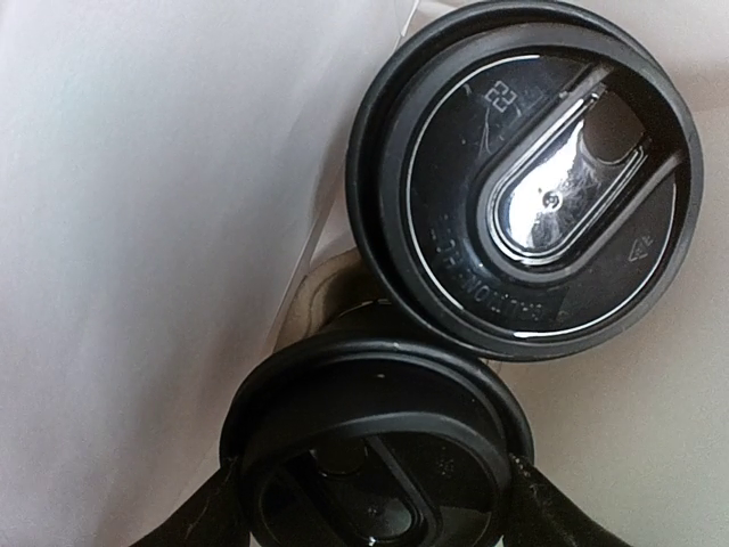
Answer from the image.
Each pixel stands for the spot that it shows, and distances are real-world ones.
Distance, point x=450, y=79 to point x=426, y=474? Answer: 8.7 cm
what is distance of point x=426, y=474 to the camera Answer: 7.8 cm
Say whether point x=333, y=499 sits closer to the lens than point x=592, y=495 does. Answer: yes
